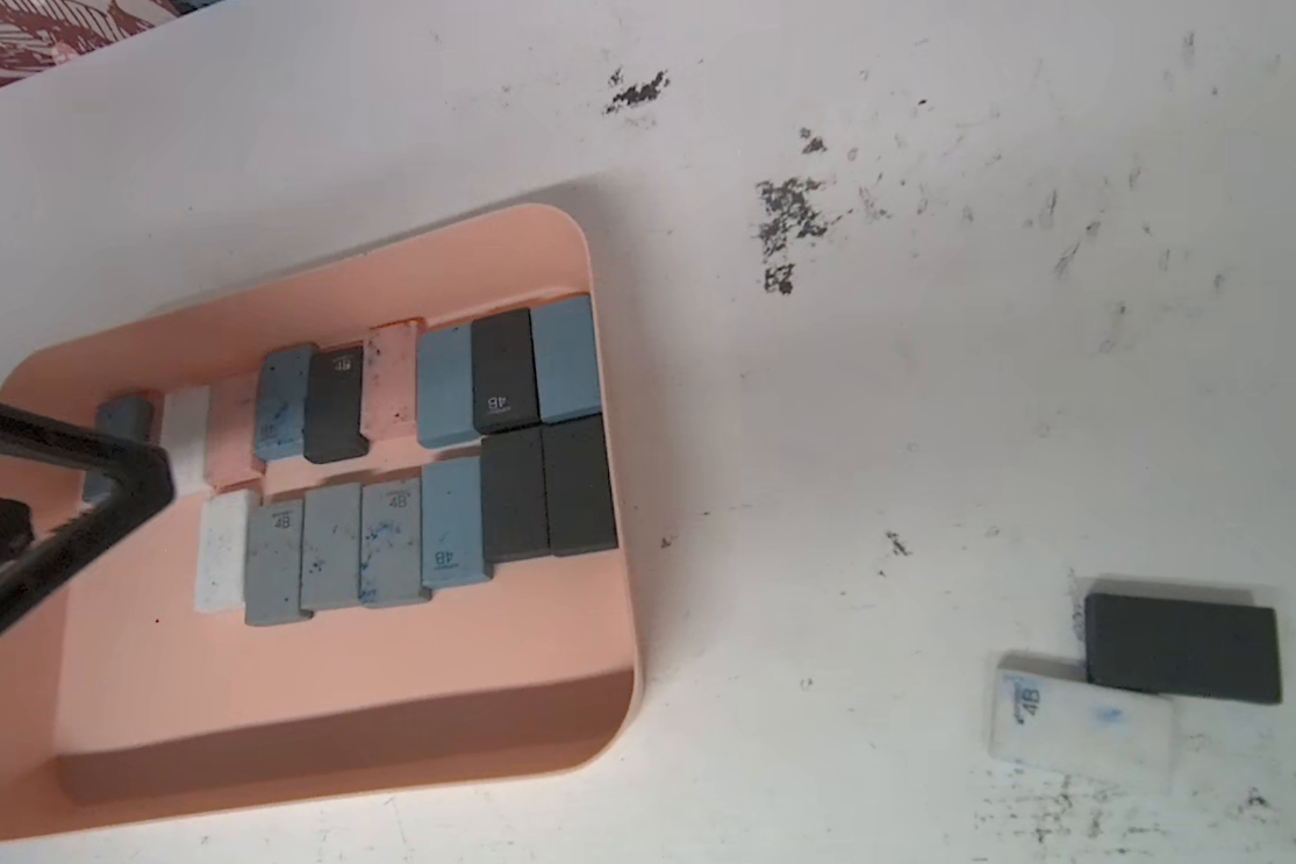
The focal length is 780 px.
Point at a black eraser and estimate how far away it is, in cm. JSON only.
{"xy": [1181, 647], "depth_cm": 22.2}
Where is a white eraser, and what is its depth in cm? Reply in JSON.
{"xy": [1079, 728], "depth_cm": 22.3}
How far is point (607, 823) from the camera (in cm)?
26.1
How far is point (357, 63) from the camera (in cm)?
39.2
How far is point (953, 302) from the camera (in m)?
0.276
